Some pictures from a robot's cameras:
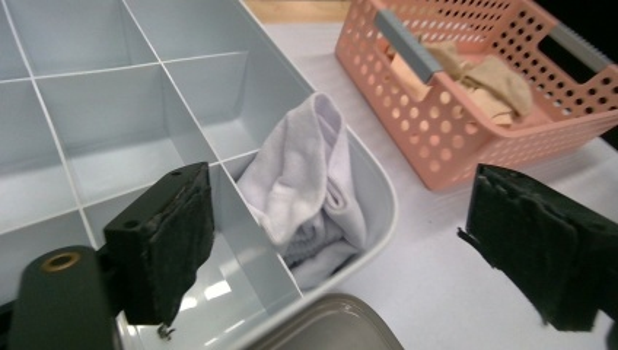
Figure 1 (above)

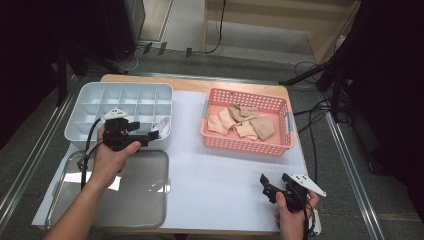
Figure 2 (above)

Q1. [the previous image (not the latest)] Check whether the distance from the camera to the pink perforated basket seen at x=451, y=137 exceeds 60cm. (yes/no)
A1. no

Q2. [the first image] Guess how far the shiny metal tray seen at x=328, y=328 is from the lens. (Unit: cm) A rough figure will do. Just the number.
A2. 18

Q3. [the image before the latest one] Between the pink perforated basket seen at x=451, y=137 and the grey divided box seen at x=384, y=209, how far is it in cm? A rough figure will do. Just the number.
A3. 12

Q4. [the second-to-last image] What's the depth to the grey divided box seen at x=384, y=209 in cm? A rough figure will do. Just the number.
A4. 15

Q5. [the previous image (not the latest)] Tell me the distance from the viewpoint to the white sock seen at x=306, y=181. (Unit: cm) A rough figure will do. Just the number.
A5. 16

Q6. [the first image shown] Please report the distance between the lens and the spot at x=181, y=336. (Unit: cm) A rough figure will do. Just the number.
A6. 16

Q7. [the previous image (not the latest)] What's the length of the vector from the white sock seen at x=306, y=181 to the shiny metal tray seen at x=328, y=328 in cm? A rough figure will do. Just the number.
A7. 9

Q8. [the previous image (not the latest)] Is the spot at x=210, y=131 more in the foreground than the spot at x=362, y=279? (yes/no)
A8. no

